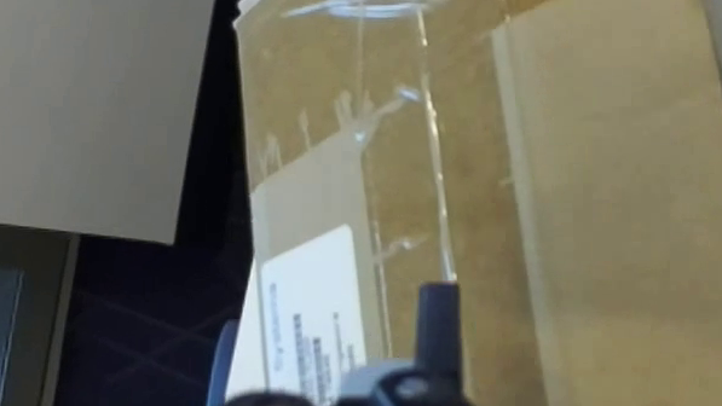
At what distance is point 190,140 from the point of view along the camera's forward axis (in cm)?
162.7

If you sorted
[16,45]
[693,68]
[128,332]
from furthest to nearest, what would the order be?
[128,332] → [16,45] → [693,68]

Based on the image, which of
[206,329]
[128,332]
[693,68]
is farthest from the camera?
[128,332]

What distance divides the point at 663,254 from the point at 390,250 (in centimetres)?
7.3

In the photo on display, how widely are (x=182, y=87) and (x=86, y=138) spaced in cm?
19.8

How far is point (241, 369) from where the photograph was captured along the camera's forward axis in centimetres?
34.7

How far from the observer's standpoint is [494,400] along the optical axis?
180mm

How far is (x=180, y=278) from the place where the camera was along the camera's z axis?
1.82 metres

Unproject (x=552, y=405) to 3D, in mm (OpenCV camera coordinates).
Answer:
(37, 40, 170)

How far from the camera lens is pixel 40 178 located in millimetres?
1441

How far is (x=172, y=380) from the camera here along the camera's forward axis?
5.899ft

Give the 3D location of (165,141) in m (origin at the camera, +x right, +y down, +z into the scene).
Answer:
(-0.336, -0.105, 1.585)

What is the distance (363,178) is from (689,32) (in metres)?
0.09

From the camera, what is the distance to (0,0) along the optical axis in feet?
4.46

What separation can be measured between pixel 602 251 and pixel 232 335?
432mm

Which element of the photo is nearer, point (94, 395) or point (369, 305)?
point (369, 305)

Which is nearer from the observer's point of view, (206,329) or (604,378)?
(604,378)

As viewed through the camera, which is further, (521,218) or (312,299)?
(312,299)

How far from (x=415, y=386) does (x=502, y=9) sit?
99 millimetres

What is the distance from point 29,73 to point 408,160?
4.308 feet

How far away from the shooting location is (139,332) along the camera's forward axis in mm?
1900

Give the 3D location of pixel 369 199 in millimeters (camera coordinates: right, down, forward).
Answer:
(2, -1, 220)

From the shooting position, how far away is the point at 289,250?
246 millimetres
